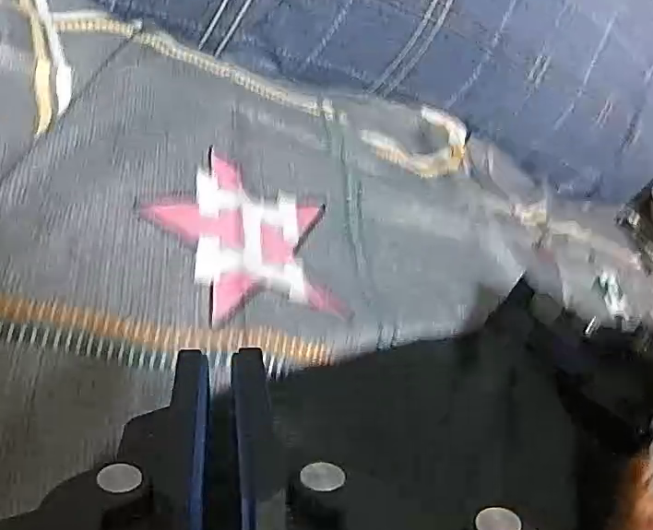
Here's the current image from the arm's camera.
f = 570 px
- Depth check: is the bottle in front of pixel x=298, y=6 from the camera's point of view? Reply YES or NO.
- not in view
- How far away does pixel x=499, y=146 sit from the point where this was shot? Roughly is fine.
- 58 cm
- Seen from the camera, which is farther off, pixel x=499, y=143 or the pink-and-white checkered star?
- pixel x=499, y=143
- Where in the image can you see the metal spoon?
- not found
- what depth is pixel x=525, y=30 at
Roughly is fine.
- 47 cm
